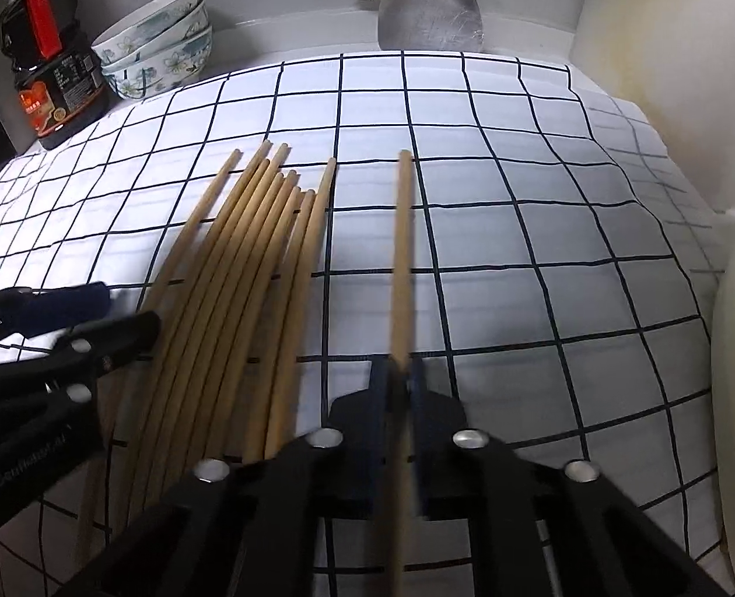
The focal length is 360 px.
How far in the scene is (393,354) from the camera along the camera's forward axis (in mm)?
132

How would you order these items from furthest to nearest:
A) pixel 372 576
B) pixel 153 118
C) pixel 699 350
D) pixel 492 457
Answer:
pixel 153 118 > pixel 699 350 > pixel 372 576 > pixel 492 457

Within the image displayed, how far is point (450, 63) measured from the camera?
229 millimetres

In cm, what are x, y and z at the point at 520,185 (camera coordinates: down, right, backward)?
(-6.3, 8.4, -17.9)

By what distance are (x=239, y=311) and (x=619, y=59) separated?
405 mm

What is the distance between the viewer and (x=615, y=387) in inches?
4.66

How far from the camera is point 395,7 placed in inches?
8.87

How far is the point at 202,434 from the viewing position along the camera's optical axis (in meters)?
0.12

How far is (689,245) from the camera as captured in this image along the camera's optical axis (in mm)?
156

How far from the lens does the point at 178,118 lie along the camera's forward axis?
22.5 cm

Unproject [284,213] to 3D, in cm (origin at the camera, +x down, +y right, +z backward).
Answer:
(-4.2, -4.1, -17.1)

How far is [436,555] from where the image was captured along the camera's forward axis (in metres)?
0.09

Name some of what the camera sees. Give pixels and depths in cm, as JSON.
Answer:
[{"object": "single chopstick", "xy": [405, 241], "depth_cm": 16.2}]

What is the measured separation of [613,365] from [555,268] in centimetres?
5.3

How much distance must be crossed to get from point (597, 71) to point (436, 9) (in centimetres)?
20.6

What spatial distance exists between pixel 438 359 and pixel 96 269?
19.0 cm

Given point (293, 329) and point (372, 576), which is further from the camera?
point (293, 329)

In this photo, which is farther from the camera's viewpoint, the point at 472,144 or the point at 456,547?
the point at 472,144
